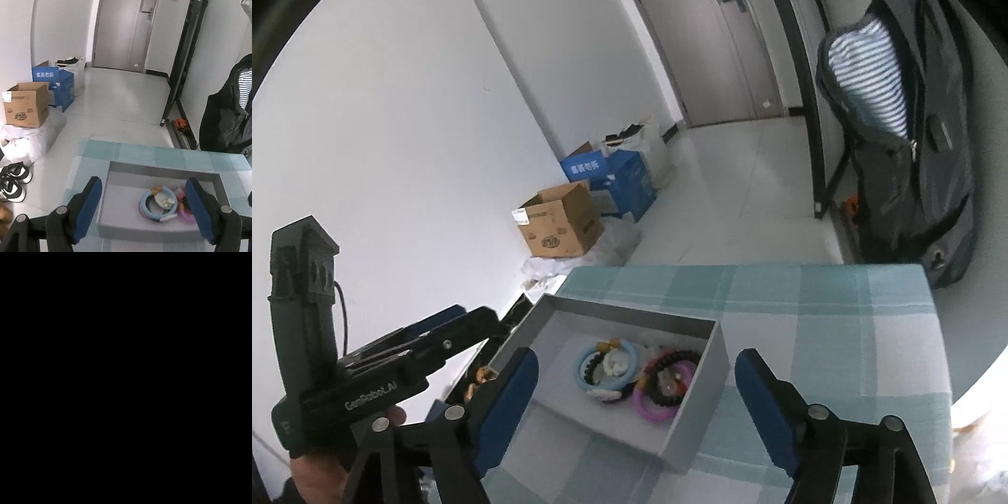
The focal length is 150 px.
Using depth, how far is the blue checked cloth located at (132, 151) from the grey door located at (128, 22)? Answer in a sentence.
=> The direct distance between the blue checked cloth located at (132, 151) and the grey door located at (128, 22) works out to 223.6 cm.
What distance is the dark jacket located at (240, 108) from the camera at? Answer in a sentence.
=> The camera is separated from the dark jacket located at (240, 108) by 33.4 cm.
How far into the scene is the surface at (188, 106), counting from the camera? Answer in a sentence.
=> The distance from the camera to the surface at (188, 106) is 124.3 cm.
Which would the camera see as farther away: the shallow grey box located at (162, 171) or the grey door located at (128, 22)? Answer in a sentence.
=> Of the shallow grey box located at (162, 171) and the grey door located at (128, 22), the one farther from the camera is the grey door.
The surface at (112, 118) closer than the blue checked cloth located at (132, 151)? True or false?
=> False.
The surface at (185, 176) vs the surface at (101, 19): is the first one nearer the camera? True or false?
=> True.
Along the viewing direction, how far away is the surface at (101, 122)? Answer in a sentence.
=> The image puts the surface at (101, 122) at a depth of 110.8 cm.
